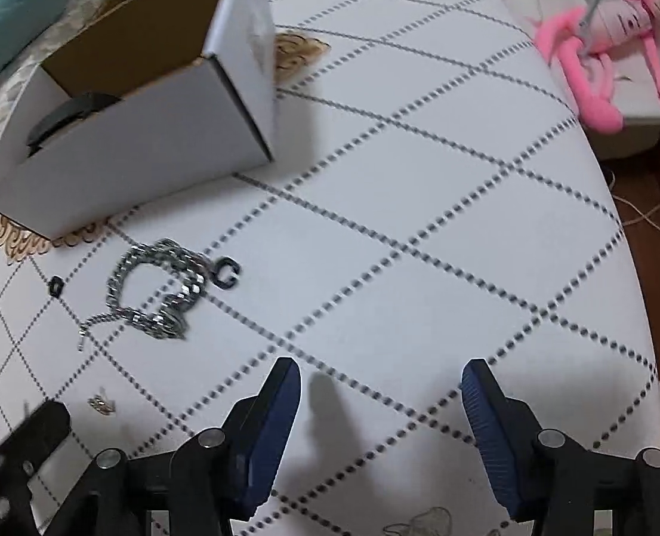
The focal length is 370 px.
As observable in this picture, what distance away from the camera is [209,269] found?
16.5 centimetres

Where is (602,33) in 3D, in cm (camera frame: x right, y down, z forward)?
(44.8, -41.3, 40.4)

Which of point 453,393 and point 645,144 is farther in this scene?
point 645,144

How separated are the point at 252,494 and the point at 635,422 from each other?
0.480ft

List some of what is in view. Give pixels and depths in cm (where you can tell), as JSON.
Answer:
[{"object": "silver chain bracelet", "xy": [160, 291]}, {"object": "white cardboard box", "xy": [145, 154], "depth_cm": 15.1}, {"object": "dark open ring", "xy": [227, 273]}, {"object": "small gold earring", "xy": [103, 403], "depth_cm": 15.8}, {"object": "pink plush toy", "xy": [616, 40], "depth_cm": 40.2}]

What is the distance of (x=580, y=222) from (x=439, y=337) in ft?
0.269

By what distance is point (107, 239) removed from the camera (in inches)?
7.45

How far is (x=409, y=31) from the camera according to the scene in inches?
7.51

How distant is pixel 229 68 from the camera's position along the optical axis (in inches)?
4.80

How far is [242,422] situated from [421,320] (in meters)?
0.082

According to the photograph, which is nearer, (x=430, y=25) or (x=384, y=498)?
(x=384, y=498)

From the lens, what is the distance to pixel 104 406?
158 mm

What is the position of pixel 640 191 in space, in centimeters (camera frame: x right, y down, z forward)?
(60.9, -15.9, 52.9)

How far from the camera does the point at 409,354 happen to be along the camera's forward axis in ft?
0.443

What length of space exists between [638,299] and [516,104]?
11.4 centimetres

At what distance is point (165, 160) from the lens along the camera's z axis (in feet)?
0.522

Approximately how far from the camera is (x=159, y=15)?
0.181m

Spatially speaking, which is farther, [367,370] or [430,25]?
[430,25]
